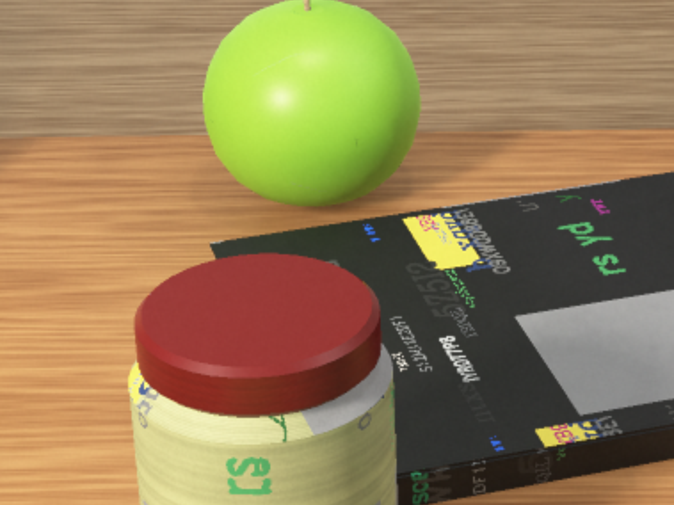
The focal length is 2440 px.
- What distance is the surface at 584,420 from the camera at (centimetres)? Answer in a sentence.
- Measured from the camera, the surface at 584,420 is 74.7 cm away.
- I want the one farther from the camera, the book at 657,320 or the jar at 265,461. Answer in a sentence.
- Comparing the jar at 265,461 and the book at 657,320, the more distant object is the book.
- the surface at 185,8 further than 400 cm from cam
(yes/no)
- no
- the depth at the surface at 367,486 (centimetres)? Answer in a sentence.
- Looking through the camera, the surface at 367,486 is about 64.5 cm away.
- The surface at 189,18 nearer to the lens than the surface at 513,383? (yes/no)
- no
